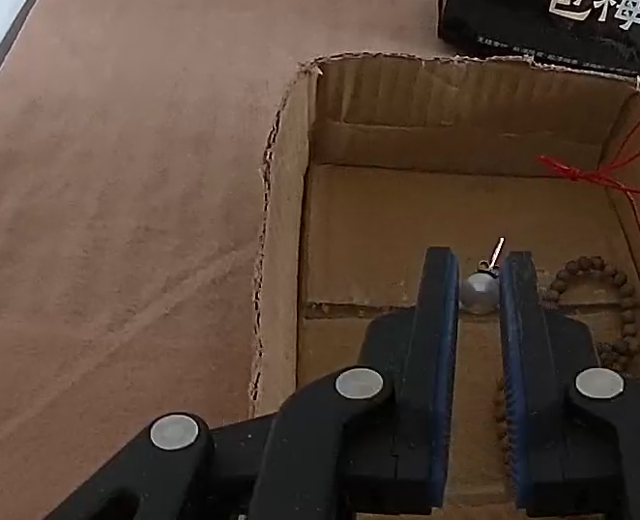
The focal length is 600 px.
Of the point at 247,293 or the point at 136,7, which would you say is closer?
the point at 247,293

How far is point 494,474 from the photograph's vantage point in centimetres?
20.4

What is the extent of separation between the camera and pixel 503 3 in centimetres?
31.6

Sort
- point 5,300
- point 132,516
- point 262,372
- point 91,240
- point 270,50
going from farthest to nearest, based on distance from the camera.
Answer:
point 270,50 > point 91,240 > point 5,300 > point 262,372 > point 132,516

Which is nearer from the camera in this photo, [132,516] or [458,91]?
[132,516]

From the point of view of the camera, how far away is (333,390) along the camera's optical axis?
86 millimetres

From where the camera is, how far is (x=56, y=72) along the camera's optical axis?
1.053 feet

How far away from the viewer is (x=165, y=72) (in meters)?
0.33

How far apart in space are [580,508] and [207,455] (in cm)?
5.0

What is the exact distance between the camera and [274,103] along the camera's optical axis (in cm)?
31.7

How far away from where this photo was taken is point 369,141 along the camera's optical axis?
0.907 feet

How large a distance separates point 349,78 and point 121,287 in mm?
136

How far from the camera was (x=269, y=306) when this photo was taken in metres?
0.19

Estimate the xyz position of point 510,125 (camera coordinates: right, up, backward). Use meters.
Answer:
(0.090, 0.063, -0.267)

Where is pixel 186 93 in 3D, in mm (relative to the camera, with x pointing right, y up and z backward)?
(-77, 87, -317)

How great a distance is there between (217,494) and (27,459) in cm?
16.8

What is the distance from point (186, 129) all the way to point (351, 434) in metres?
0.25

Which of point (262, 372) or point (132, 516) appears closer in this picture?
point (132, 516)

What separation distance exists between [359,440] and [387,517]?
13.3 centimetres

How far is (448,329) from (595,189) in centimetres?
22.3

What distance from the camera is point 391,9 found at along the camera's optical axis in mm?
376

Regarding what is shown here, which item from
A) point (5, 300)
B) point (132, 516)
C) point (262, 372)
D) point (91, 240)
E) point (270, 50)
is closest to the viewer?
point (132, 516)

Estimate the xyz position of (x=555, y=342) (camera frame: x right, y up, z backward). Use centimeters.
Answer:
(3.7, -1.4, -9.1)
